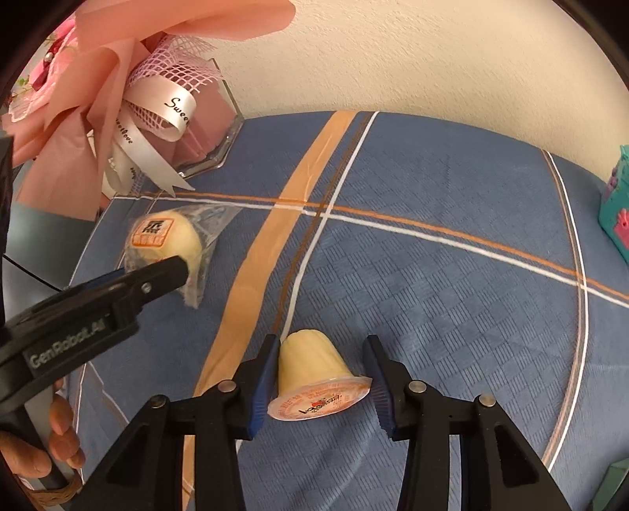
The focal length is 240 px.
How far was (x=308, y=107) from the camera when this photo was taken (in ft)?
0.84

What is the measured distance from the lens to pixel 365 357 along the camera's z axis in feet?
0.36

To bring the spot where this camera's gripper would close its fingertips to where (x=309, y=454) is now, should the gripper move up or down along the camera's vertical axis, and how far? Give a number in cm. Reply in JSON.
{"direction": "down", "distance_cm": 5.9}

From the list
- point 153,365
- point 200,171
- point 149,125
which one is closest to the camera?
point 149,125

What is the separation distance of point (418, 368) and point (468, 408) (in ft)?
0.16

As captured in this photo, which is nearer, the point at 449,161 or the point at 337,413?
the point at 337,413

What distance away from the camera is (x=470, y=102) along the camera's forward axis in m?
0.18

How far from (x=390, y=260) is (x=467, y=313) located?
55 mm

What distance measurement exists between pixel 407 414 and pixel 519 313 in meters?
0.10

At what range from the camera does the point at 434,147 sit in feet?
0.55

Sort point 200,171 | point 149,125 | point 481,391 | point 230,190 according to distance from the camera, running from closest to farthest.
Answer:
point 481,391 < point 149,125 < point 230,190 < point 200,171

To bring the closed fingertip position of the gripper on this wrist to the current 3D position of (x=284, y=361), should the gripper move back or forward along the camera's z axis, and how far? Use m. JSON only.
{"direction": "back", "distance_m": 0.028}

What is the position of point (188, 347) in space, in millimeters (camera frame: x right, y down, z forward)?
(-93, 50, 149)

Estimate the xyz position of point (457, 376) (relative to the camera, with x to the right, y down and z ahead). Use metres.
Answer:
(0.072, 0.051, 0.103)

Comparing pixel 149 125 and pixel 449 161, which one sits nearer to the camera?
pixel 149 125

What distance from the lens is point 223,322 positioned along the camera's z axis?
14.9 centimetres

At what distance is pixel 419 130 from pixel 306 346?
0.21 metres

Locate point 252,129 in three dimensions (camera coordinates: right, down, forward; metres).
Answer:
(-0.082, -0.184, 0.251)

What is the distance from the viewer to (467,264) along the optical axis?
0.12 m

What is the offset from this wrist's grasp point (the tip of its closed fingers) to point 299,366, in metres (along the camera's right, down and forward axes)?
(-0.009, -0.001, -0.037)

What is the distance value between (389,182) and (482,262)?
8.6 centimetres

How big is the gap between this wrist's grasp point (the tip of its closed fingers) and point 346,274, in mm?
43

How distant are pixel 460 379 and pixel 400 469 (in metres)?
0.06

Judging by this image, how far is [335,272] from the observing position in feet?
0.47

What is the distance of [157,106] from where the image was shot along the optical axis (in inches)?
4.14

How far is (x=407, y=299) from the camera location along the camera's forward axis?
0.13 m

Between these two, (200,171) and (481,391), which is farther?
(200,171)
